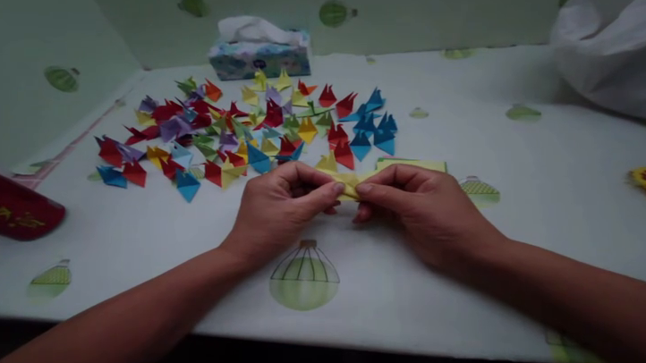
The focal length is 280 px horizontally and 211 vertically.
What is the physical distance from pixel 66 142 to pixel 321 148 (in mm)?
415

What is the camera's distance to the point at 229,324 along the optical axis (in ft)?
0.709

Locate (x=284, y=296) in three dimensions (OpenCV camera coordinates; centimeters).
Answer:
(-3.4, 13.5, 23.2)

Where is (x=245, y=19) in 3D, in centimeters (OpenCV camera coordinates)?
(-13.0, -35.8, 50.2)

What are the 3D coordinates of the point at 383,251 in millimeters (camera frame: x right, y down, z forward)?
(57, 88, 257)

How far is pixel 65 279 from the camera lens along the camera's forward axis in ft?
0.840

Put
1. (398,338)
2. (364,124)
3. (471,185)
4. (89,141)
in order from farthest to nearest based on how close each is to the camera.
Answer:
1. (89,141)
2. (364,124)
3. (471,185)
4. (398,338)

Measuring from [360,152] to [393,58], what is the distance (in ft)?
1.073

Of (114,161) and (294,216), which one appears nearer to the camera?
(294,216)

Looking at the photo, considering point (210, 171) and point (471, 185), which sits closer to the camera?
point (471, 185)

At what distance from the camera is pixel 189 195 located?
332mm

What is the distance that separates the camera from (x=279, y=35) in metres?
0.505

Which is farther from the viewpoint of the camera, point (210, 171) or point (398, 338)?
point (210, 171)

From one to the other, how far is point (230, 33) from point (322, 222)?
47.5cm

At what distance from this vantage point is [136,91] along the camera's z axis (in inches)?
21.70

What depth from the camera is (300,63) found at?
0.519m

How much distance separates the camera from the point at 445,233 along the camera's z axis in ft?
0.632

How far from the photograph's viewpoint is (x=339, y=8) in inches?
20.42

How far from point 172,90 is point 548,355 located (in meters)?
0.707

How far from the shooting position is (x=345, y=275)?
0.794ft

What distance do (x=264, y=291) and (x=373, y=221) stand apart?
136 mm

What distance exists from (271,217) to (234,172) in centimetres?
15.4

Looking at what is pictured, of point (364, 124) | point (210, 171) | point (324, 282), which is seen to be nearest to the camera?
point (324, 282)
